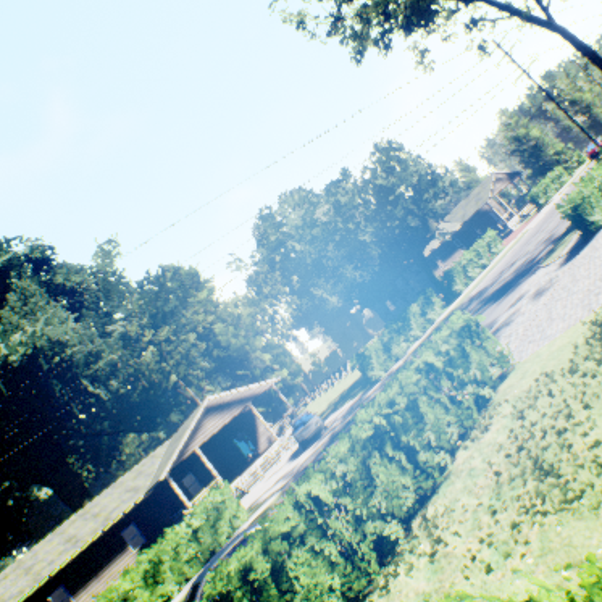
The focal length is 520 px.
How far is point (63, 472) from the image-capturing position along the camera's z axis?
57555mm

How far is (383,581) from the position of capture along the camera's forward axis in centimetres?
908

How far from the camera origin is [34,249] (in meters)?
60.3

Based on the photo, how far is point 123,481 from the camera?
42376mm

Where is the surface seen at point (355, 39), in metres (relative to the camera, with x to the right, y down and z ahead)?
(3.38, -15.96, 29.78)

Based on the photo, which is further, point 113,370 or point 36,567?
point 113,370

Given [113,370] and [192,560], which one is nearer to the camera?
[192,560]

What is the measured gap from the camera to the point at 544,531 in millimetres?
6791

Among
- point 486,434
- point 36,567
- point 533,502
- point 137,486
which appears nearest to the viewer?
point 533,502

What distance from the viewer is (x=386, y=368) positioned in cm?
3399

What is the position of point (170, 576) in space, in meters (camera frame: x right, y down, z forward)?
(-5.44, 11.58, 23.77)

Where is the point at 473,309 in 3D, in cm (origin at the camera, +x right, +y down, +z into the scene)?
(976, 36, 2856)

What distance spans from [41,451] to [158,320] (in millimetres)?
17838

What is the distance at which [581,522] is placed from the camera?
628cm

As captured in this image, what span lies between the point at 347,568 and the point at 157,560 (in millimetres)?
17464

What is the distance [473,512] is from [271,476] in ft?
86.2

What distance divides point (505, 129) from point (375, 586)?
212 feet

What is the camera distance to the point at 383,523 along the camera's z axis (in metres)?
9.92

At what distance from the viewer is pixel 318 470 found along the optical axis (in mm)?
10864

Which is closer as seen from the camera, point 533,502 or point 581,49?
point 533,502

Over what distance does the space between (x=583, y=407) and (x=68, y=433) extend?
168 feet

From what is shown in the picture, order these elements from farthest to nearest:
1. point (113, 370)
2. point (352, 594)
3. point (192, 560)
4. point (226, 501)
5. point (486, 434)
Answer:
point (113, 370) → point (226, 501) → point (192, 560) → point (486, 434) → point (352, 594)

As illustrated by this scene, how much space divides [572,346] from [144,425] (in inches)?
2364
